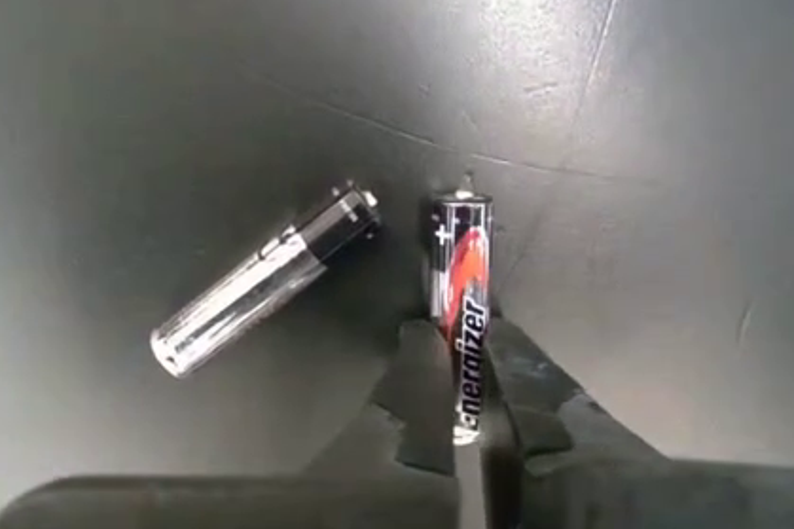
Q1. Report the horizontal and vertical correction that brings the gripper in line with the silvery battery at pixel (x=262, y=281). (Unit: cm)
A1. left by 3.1 cm, up by 1.2 cm

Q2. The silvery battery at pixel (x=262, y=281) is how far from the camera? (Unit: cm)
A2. approximately 10.7 cm

